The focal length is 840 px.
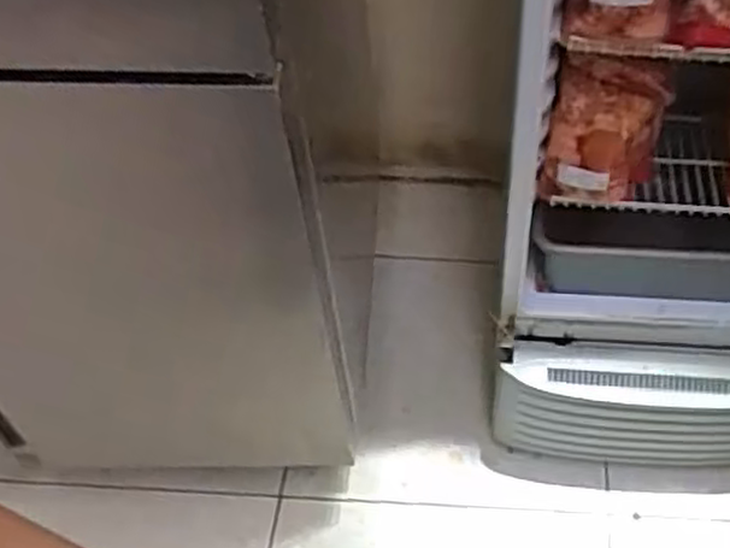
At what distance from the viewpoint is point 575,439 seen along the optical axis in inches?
60.34

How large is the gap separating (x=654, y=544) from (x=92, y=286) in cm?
103.5

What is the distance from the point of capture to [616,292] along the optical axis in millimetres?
1338

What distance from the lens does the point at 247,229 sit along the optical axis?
1.19 metres

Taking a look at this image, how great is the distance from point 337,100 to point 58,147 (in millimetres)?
1026

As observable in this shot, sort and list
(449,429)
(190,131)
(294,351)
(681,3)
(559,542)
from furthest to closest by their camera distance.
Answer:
(449,429) > (559,542) > (294,351) > (190,131) > (681,3)

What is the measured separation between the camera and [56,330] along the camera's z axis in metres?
1.30

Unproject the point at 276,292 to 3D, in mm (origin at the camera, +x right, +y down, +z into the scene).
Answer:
(-121, 30, 1235)

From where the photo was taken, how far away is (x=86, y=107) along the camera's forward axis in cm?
111.1

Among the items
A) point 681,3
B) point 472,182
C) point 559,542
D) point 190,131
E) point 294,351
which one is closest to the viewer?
point 681,3

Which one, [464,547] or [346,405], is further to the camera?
[464,547]

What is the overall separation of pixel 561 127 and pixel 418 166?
2.993 feet

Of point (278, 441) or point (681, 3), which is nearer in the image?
point (681, 3)

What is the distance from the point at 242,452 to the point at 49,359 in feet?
1.01

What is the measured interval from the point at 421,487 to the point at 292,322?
473 mm

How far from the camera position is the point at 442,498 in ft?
4.97

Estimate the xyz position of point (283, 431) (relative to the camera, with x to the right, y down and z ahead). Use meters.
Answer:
(-0.124, 0.250, 1.331)

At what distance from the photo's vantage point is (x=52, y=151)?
116.4 centimetres

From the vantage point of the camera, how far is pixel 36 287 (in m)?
1.28

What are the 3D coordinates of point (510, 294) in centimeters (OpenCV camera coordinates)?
(24.5, 3.6, 139.6)

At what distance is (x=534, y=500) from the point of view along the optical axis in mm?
1488

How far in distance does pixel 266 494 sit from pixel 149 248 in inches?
21.04

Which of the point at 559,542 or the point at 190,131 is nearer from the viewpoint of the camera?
the point at 190,131
